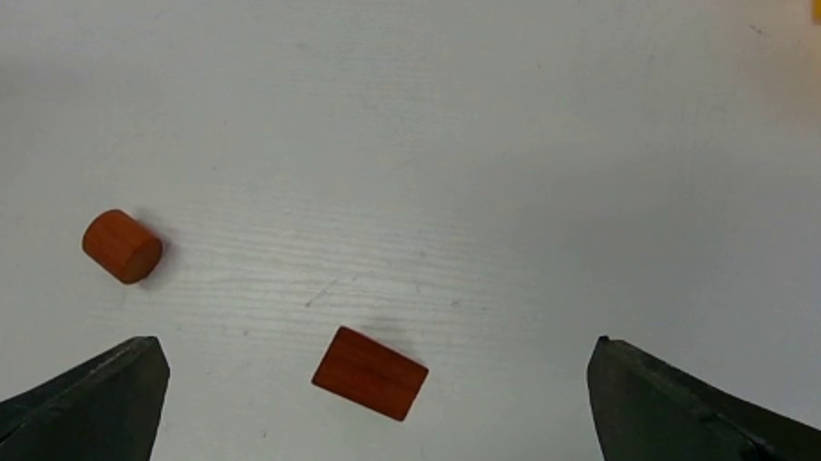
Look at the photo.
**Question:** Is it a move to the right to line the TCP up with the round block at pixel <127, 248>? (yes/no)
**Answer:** no

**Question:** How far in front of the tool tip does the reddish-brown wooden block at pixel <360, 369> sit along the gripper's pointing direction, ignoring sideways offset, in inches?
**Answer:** Ignoring sideways offset, the reddish-brown wooden block at pixel <360, 369> is ahead of the fingertips along the tool axis by 3.7 inches.

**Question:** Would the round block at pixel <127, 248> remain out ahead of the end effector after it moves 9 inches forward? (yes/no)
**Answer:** no

